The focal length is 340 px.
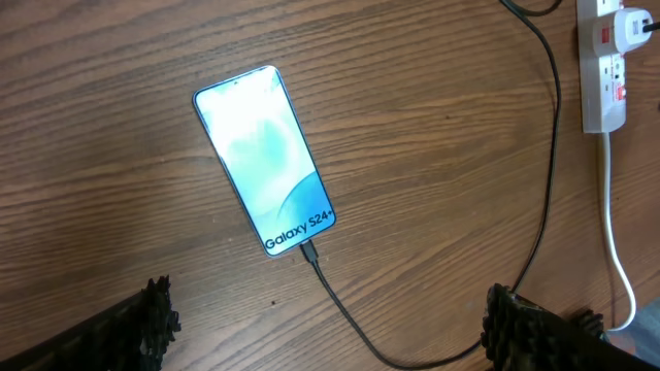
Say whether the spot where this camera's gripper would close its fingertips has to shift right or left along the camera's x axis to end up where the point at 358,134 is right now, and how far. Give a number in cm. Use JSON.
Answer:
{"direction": "right", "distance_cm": 2.8}

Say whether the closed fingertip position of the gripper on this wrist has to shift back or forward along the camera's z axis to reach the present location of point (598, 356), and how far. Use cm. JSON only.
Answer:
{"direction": "back", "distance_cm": 3.7}

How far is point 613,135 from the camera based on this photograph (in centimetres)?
50.1

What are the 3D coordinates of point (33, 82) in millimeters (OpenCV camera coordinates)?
(-209, -73, 233)

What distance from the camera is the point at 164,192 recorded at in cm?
27.4

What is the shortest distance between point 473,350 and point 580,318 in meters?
0.22

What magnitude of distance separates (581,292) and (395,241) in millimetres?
370

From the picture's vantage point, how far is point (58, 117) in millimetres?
241

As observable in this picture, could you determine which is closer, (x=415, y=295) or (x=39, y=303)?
(x=39, y=303)

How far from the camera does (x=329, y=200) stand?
32.3 centimetres

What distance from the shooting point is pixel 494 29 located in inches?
15.27

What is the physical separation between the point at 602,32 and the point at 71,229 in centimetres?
59.7

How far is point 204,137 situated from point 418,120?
21.8cm

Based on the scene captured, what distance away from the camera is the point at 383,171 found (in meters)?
0.35

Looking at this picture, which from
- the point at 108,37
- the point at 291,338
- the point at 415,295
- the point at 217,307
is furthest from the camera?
the point at 415,295

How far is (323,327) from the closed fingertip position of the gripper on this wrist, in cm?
27.7

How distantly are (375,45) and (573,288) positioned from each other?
479 mm

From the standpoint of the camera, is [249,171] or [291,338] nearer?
[249,171]

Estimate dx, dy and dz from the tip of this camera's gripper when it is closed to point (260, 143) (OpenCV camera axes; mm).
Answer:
(-60, -70, 196)

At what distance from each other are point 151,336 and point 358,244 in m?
0.28

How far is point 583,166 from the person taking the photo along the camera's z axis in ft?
1.58

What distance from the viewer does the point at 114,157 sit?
10.14 inches

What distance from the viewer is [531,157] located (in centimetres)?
43.8

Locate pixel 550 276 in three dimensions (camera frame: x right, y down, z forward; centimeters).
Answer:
(32.1, 13.3, 48.5)

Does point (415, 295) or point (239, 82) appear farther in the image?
point (415, 295)

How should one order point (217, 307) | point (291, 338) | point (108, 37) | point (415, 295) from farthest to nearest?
point (415, 295) → point (291, 338) → point (217, 307) → point (108, 37)

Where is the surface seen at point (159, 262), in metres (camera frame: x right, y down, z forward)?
(-0.143, 0.064, 0.279)
